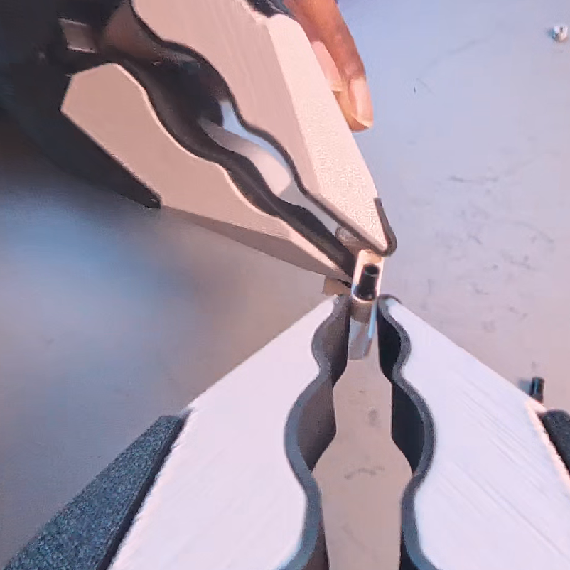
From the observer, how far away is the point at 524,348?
0.690ft

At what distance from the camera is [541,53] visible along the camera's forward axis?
323 mm

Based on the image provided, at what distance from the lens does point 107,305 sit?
259mm

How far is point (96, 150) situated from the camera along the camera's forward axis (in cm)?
19.0

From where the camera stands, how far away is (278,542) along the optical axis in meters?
0.071

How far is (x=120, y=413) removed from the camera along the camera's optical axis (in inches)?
8.81

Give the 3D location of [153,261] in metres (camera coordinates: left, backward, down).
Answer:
(0.055, -0.270, -0.007)

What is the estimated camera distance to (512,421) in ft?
0.288

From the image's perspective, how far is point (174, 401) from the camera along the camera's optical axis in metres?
0.223

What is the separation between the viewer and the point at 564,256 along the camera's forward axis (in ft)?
0.768
